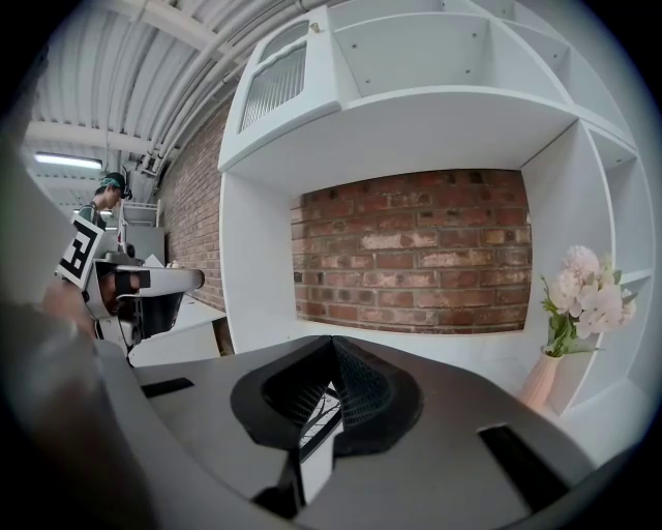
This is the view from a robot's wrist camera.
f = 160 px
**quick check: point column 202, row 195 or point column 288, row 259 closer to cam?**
point column 288, row 259

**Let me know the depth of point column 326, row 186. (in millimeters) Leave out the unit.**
450

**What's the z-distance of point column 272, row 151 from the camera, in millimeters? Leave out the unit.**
259

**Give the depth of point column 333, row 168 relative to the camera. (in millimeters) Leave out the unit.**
344

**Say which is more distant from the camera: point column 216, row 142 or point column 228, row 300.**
point column 216, row 142

